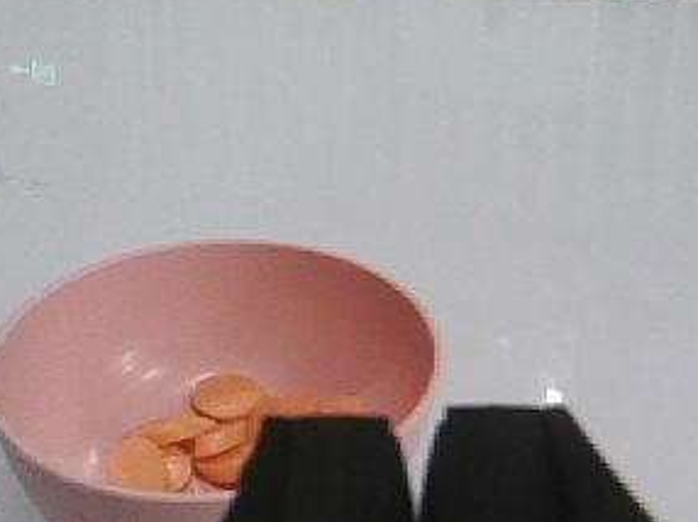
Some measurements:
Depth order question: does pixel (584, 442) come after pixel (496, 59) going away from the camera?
No.

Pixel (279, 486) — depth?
Roughly 0.100 m.

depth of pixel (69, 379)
Roughly 0.397 m.

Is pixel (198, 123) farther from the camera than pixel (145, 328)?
Yes.

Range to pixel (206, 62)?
Roughly 0.748 m.

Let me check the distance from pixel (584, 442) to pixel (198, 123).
Roughly 0.576 m.

